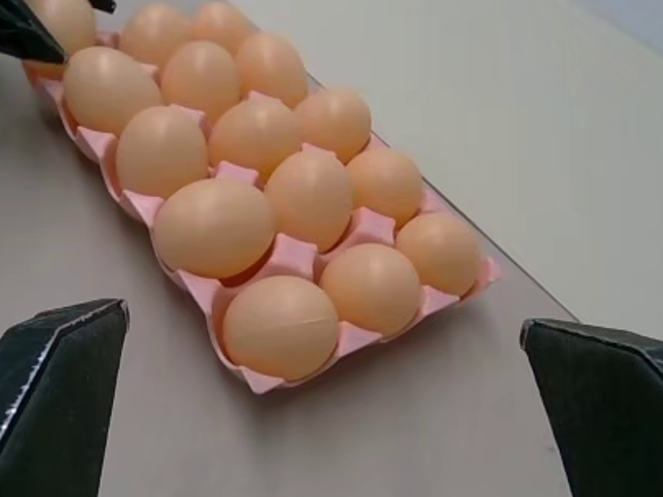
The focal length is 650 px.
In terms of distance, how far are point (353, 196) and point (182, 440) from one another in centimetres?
13.3

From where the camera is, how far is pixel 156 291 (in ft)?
0.909

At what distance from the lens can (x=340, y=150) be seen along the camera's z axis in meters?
0.328

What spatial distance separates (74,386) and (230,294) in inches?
6.71

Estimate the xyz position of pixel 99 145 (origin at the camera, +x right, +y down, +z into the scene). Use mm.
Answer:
(-103, -46, 282)

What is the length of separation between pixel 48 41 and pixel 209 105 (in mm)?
78

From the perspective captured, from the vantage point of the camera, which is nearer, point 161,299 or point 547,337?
point 547,337

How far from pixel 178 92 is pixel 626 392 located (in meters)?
0.282

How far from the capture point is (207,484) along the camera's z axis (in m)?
0.217

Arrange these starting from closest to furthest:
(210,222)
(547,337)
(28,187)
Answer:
1. (547,337)
2. (210,222)
3. (28,187)

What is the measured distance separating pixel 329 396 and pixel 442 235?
8.4 cm

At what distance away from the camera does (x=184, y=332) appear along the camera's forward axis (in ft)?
0.868

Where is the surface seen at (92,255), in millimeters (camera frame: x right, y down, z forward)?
(-107, 3, 282)

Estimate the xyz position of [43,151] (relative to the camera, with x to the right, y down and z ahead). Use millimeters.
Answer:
(-146, -49, 321)

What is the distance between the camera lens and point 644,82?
586 millimetres

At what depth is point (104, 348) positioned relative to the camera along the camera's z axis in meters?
0.089

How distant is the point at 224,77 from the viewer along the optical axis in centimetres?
32.8

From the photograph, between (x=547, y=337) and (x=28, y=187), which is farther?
(x=28, y=187)

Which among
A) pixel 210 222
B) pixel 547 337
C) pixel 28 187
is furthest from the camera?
pixel 28 187

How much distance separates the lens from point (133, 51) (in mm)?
341

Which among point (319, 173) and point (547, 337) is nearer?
point (547, 337)

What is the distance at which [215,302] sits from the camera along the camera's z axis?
0.237 m
